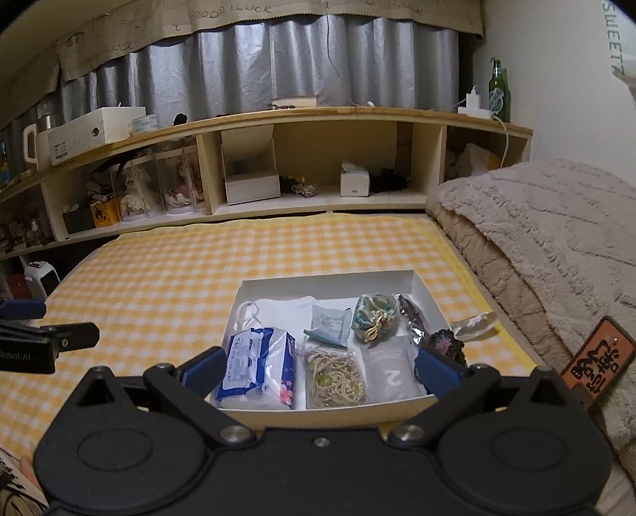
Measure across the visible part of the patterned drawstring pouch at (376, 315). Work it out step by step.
Actual span: about 7.6 cm
Edges: (374, 343), (378, 293)
Span in pixels = sqrt((378 - 374)^2 + (343 - 293)^2) = 50 px
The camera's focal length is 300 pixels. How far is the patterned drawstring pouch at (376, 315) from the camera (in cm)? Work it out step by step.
Depth = focal length * actual span / span in pixels = 300 * 7.6 / 50 = 45.6 cm
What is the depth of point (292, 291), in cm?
52.8
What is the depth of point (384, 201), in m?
0.876
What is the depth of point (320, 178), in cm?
102.6
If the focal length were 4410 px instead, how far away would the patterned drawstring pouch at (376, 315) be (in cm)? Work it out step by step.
Depth = focal length * actual span / span in pixels = 4410 * 7.6 / 50 = 670.3 cm
